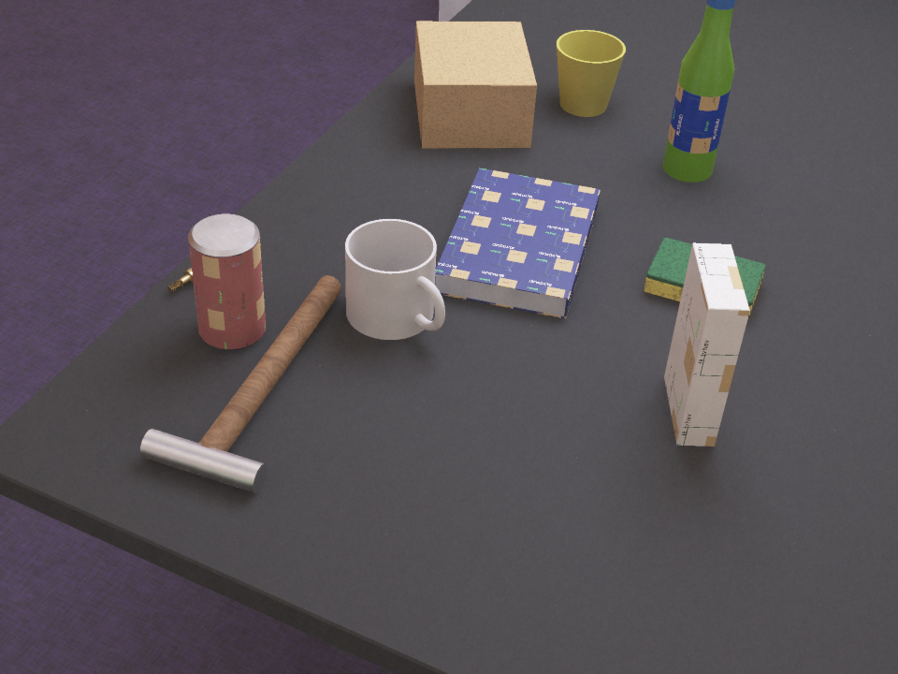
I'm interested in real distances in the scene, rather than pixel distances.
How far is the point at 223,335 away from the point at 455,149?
448mm

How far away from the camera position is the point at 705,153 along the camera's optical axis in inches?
57.59

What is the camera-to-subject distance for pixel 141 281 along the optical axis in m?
2.368

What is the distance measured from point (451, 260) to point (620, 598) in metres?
0.434

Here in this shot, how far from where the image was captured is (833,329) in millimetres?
1290

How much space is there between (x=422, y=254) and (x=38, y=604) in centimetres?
90.6

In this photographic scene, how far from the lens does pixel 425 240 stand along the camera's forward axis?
125.2cm

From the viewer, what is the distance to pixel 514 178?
1.428m

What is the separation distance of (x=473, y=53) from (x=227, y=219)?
18.81 inches

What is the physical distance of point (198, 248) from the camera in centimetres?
114.9

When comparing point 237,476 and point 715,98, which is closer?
point 237,476

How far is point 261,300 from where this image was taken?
3.972ft

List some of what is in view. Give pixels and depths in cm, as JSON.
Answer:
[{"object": "bolt", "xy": [181, 281], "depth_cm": 128.6}, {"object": "can", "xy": [227, 281], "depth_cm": 116.3}]

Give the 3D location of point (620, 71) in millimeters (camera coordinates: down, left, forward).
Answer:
(-358, -232, 1685)

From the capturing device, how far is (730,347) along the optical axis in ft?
3.520

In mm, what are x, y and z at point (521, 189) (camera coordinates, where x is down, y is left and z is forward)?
(-167, -82, 1412)

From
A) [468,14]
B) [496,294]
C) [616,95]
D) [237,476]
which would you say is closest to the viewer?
[237,476]

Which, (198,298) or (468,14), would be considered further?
(468,14)
